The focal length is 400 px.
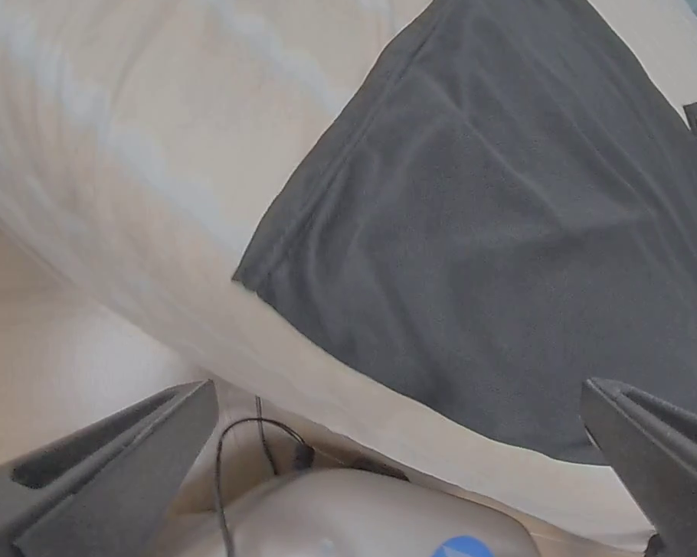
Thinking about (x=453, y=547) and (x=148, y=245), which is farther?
(x=453, y=547)

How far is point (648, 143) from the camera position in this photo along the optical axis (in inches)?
11.08

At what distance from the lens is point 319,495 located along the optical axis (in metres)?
0.317

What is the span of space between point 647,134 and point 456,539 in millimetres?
410

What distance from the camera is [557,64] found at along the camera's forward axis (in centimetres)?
24.1

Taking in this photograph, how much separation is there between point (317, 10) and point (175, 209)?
12.2 cm

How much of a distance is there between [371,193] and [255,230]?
0.165ft

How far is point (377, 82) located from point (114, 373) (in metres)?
0.419

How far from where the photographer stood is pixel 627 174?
0.249 m

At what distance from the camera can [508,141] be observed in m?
0.198

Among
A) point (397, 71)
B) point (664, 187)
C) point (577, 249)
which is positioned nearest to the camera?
point (397, 71)

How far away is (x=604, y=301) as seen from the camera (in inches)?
8.34

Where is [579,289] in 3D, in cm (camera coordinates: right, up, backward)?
(12.9, -1.0, -20.3)

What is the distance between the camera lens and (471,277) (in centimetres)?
17.7

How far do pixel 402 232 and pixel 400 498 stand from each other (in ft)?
0.880

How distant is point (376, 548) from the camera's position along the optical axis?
0.297 metres

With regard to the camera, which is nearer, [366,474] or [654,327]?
[654,327]

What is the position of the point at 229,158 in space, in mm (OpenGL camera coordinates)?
(-47, 45, -146)

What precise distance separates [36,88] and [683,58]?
0.825 meters

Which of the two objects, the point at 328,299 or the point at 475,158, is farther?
the point at 475,158

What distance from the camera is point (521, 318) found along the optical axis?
186 millimetres

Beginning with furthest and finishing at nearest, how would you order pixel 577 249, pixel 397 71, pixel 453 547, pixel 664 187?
pixel 453 547 > pixel 664 187 > pixel 577 249 > pixel 397 71

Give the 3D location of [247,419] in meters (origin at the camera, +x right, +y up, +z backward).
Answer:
(-0.104, -0.146, -0.406)
